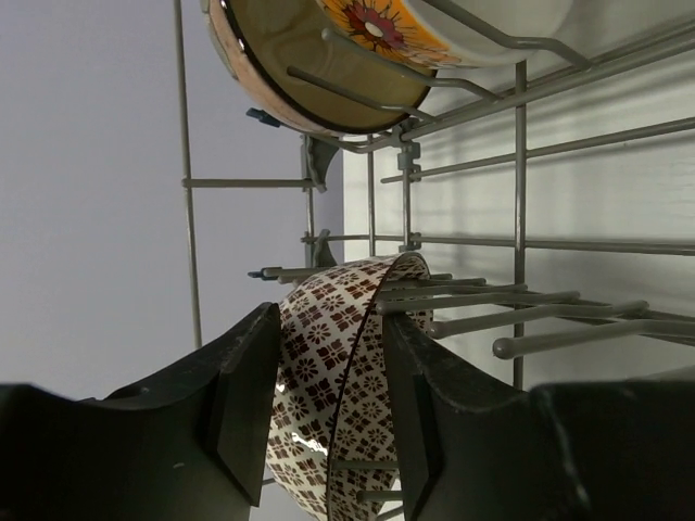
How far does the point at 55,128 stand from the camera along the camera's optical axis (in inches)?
13.43

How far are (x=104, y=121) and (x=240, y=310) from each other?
0.211 meters

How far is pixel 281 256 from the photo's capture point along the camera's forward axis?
1.474 ft

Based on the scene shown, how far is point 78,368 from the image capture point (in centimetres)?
38.4

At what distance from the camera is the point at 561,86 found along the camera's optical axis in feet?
0.567

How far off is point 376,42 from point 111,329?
36.3 cm

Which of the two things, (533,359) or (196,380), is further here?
(533,359)

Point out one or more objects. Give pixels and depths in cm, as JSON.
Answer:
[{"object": "dish rack", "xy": [520, 163], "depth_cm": 19.0}, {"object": "patterned bowl", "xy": [326, 390], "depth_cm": 13.4}, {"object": "brown-patterned bowl", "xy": [315, 359], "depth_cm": 14.0}]

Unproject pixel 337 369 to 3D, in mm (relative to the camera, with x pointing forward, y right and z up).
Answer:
(134, -4, -33)

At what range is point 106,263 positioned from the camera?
37.7 centimetres

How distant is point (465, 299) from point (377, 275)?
0.120ft

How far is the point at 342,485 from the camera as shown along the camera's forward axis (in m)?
0.186

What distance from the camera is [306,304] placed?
15.5 cm

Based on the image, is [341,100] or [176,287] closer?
[341,100]

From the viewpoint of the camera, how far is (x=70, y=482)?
0.040 metres

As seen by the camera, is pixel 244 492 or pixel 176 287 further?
pixel 176 287

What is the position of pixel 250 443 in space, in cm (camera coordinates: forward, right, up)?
(9.4, -2.2, -3.9)

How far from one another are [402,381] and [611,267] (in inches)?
5.46
